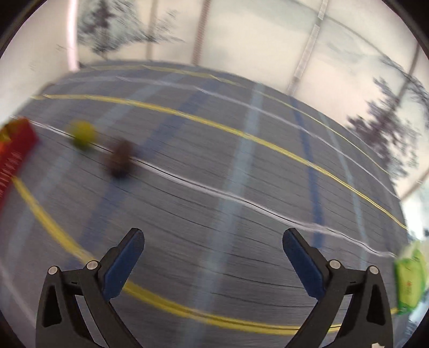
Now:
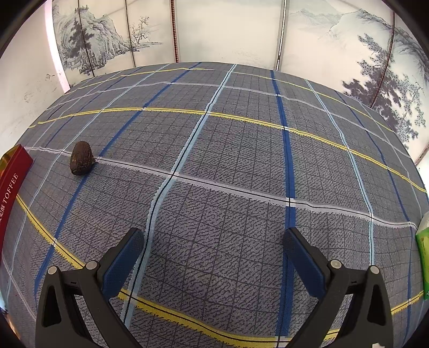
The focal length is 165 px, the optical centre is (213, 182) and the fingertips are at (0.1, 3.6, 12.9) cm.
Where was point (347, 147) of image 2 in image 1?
[351, 186]
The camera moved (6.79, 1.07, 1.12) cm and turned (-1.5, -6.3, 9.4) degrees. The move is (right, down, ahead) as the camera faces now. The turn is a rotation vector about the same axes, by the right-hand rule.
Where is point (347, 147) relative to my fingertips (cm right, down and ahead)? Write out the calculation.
Same point in image 1: (351, 186)
Lens distortion: too large to triangulate
Depth: about 17.6 cm
Right of the camera: about 19.3 cm
Down from the camera: about -5.1 cm
Offset = (right, down, depth) - fingertips = (19.3, -5.1, 17.6) - (0.1, 3.6, 12.9) = (19.2, -8.7, 4.7) cm
Between the fingers? no
